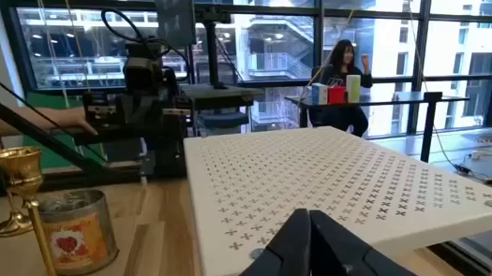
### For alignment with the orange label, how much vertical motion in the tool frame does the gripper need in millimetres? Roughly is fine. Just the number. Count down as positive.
150

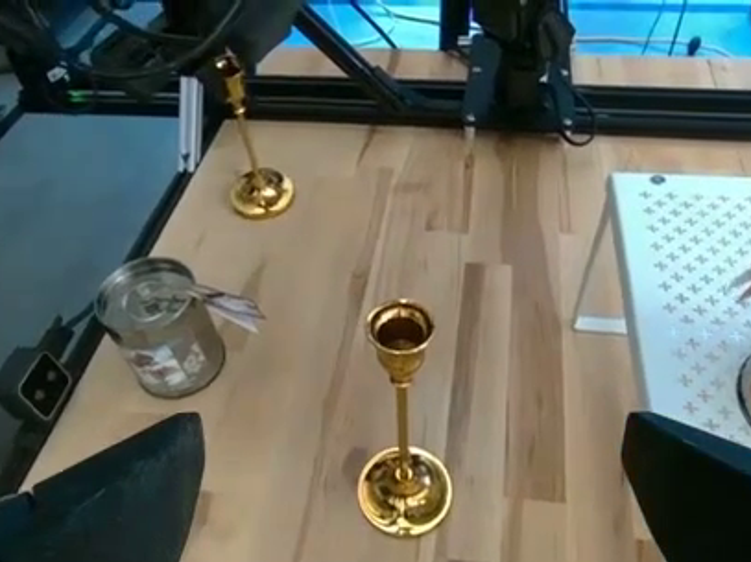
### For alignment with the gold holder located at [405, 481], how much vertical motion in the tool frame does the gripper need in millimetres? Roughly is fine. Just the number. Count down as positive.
194

